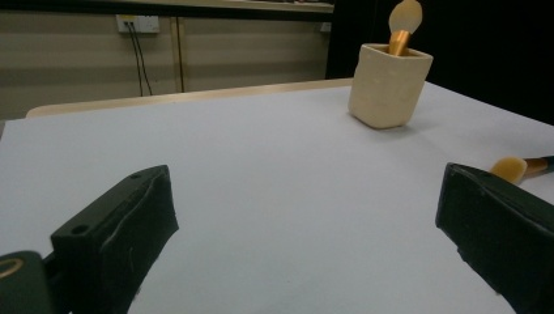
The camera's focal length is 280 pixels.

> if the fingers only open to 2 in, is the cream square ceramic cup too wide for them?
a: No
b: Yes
b
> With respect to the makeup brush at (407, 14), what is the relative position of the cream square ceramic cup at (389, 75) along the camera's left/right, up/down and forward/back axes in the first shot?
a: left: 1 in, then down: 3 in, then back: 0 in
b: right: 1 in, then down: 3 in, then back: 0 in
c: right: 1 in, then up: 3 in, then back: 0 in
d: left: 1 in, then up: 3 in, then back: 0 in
a
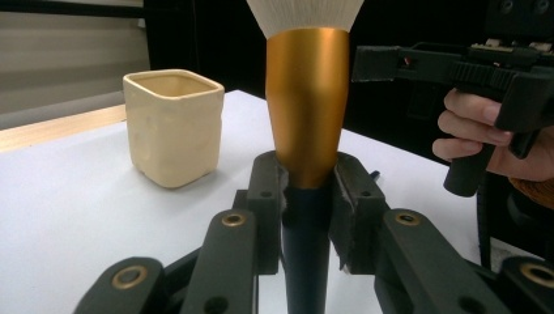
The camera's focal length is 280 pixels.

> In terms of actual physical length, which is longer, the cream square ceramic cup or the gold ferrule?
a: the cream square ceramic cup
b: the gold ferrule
a
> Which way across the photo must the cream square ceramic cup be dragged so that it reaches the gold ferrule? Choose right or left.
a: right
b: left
a
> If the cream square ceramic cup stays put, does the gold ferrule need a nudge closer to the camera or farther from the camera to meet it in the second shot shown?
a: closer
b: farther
b
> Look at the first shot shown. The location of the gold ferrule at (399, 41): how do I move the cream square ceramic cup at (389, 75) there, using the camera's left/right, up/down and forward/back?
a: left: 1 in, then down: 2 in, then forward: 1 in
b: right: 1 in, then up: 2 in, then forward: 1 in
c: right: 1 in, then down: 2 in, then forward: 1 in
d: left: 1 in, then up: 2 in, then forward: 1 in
b
